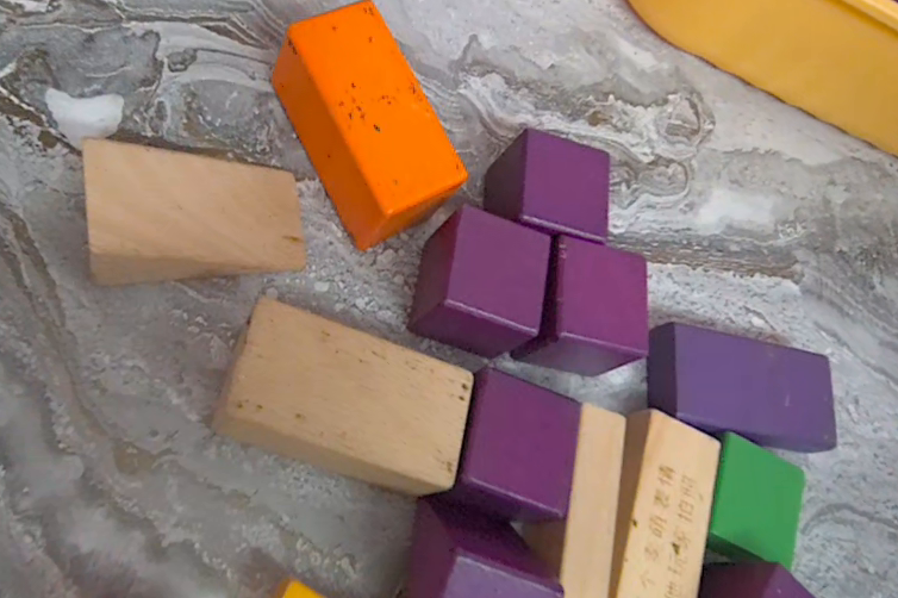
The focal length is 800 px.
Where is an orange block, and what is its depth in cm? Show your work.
Position in the image: (387, 164)
Endpoints: (309, 19), (417, 219)
Size in pixels = sqrt((417 - 309)**2 + (219 - 19)**2) = 227 px
Real size ~ 6.2 cm
Distance from the camera = focal length * real size / size in pixels = 800 * 6.2 / 227 = 21.9 cm
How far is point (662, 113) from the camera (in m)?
0.299
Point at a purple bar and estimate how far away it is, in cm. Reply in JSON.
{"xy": [594, 318], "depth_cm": 22.8}
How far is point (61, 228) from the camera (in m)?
0.218
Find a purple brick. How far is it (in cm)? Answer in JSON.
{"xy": [482, 597], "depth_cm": 18.7}
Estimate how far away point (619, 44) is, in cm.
30.3
